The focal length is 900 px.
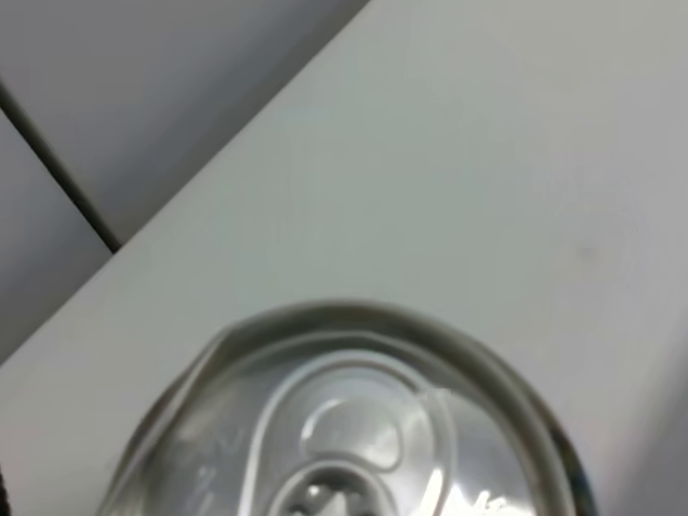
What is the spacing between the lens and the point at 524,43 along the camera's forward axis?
0.277 meters

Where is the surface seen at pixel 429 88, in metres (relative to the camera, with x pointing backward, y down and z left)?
(-0.273, -0.052, -0.026)

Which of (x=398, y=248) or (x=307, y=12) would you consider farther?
(x=307, y=12)

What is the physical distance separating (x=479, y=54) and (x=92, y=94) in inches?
4.61

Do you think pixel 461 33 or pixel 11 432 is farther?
pixel 461 33

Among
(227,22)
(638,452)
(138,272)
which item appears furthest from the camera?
(227,22)

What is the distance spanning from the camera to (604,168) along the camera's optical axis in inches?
9.97

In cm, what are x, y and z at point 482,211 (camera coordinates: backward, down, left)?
(-25.0, -1.3, -3.8)

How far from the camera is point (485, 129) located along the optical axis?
263 mm

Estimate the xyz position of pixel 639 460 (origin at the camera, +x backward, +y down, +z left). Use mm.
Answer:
(-215, 47, -69)

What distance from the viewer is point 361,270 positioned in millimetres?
245

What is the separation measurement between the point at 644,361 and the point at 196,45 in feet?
0.535

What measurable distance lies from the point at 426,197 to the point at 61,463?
0.389 ft

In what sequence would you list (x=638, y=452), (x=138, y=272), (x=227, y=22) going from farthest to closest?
(x=227, y=22), (x=138, y=272), (x=638, y=452)

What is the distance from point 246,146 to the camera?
27.0 centimetres

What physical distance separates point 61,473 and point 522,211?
138mm

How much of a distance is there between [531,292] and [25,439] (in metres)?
0.135

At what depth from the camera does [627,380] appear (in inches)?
8.84

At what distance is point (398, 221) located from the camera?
251 millimetres

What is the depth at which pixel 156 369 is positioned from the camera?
0.237m

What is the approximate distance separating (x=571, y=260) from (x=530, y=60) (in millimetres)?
69

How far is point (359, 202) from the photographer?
0.839 ft

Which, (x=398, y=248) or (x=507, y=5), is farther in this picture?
(x=507, y=5)
